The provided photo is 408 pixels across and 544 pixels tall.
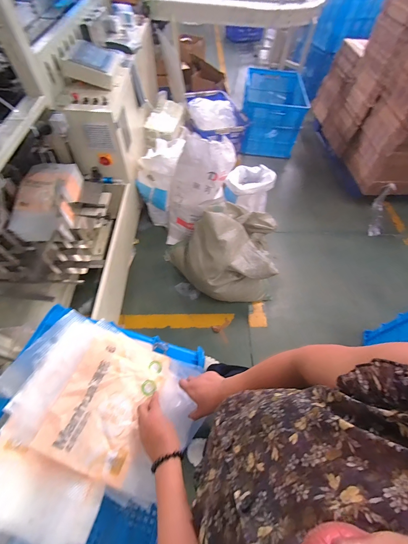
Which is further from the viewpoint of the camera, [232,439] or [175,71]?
[175,71]

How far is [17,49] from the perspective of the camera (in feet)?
3.387

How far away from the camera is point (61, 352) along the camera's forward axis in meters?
0.652

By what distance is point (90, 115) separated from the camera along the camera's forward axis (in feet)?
4.091

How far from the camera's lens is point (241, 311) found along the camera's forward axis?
158.3cm

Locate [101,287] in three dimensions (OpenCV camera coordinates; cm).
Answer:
(-53.2, 7.9, 129.0)

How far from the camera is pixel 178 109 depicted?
78.29 inches

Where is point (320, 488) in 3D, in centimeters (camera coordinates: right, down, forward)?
(9.1, 16.9, 19.3)

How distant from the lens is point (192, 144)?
1339mm

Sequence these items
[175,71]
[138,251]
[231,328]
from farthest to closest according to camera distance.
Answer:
[175,71] → [138,251] → [231,328]

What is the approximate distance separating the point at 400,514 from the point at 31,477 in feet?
2.259

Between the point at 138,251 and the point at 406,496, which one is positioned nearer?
the point at 406,496

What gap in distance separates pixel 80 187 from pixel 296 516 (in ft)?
5.019

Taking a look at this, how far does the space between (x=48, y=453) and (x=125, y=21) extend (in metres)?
2.577

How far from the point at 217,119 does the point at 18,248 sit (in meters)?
1.845

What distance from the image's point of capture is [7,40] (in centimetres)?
101.3

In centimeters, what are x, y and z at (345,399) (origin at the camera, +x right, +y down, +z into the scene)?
(13.2, 11.9, 22.8)

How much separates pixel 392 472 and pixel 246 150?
266.9 centimetres

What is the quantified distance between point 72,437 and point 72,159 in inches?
54.11

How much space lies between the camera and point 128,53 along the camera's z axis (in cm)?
154.4

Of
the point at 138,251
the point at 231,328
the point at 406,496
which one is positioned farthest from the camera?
the point at 138,251

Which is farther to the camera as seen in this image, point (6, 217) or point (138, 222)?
point (138, 222)

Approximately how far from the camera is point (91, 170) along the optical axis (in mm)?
1462
